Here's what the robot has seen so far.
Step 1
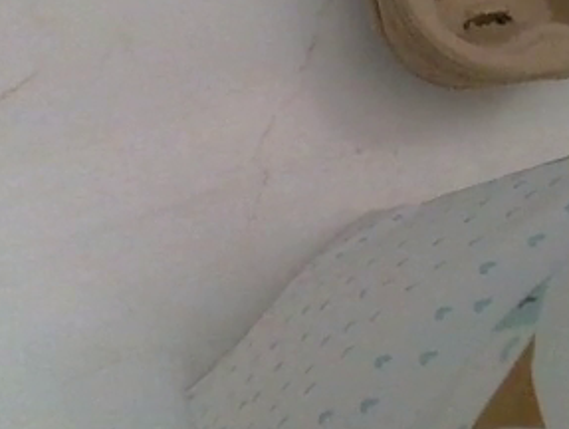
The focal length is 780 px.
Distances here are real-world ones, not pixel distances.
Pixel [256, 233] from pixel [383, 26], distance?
10.0 cm
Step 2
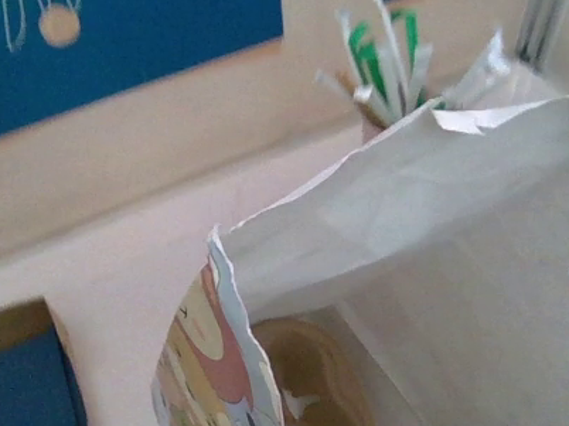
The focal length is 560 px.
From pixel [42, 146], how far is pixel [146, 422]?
30.9 cm
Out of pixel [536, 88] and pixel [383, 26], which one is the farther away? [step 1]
pixel [536, 88]
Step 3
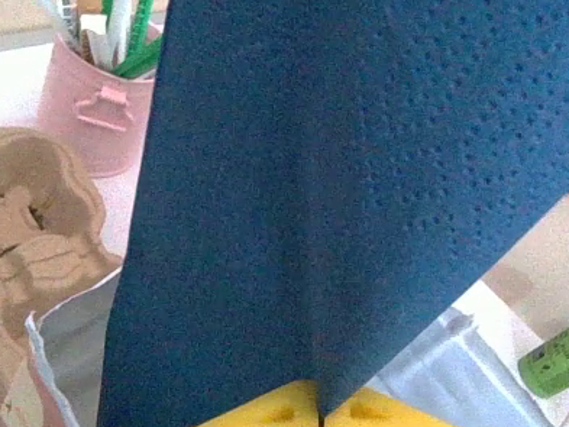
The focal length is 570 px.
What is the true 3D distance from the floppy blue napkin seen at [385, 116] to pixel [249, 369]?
5.7 cm
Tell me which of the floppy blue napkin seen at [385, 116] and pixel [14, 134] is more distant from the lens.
pixel [14, 134]
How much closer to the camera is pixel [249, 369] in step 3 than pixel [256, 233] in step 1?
22.8 cm
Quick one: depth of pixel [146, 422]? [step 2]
48.1 cm
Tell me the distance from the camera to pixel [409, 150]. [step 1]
35.0 cm
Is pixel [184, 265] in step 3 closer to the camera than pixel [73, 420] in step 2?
yes
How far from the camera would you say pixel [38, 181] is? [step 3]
41.2 cm
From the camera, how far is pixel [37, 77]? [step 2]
54.5 cm
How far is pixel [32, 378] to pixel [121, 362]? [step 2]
8.3 cm
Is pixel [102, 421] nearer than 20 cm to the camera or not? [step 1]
no
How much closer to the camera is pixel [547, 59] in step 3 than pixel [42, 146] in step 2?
53.0 cm
